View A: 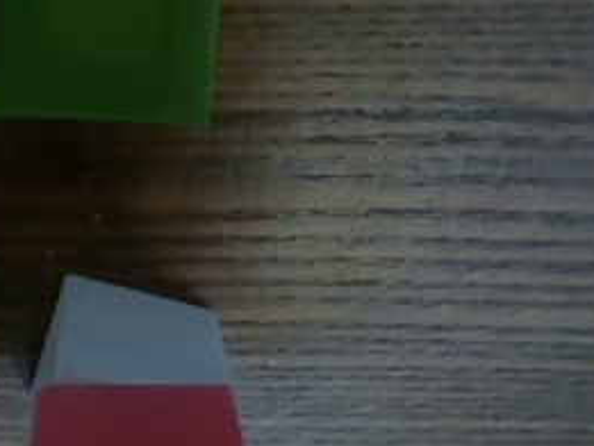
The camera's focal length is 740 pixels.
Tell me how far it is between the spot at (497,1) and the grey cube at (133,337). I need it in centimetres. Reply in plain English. As the crow flies, the spot at (497,1) to the grey cube at (133,337) is 7.0cm.
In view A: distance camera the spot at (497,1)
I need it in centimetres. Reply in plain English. The camera sees the spot at (497,1) at a depth of 11.1cm.
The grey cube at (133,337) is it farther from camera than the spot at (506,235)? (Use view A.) No.
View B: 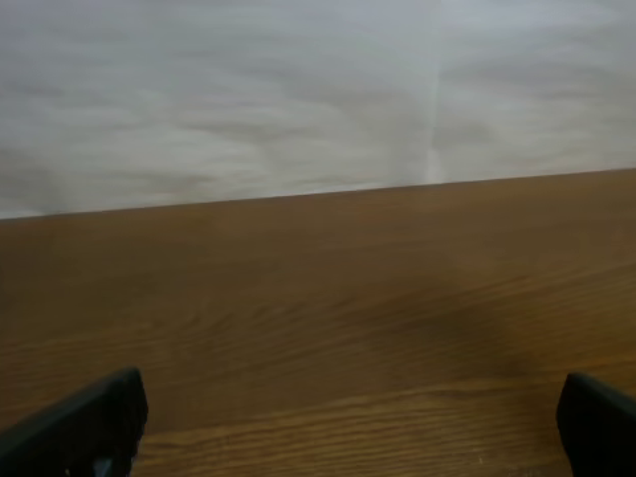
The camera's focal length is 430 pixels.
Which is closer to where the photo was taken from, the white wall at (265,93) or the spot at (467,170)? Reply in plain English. Between the spot at (467,170) and the white wall at (265,93), the nearer to the camera turns out to be the white wall at (265,93).
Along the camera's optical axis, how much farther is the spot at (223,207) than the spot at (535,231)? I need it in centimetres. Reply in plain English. Measured from the camera, the spot at (223,207) sits behind the spot at (535,231) by 9.7cm.
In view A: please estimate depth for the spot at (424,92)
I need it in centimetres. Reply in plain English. The camera's distance to the spot at (424,92) comes out to 11.4cm.
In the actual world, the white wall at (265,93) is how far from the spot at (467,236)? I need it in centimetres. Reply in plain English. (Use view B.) Measured in 3D, the distance from the white wall at (265,93) to the spot at (467,236) is 32.2cm.
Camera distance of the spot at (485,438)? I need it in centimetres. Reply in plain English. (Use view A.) The distance between the lens and the spot at (485,438) is 14.5cm.
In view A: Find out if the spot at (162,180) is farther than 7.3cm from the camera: Yes.
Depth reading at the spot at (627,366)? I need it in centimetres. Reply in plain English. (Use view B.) The camera depth at the spot at (627,366) is 32.4cm.
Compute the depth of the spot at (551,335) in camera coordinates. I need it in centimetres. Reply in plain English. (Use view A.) From the lens, the spot at (551,335) is about 13.8cm away.
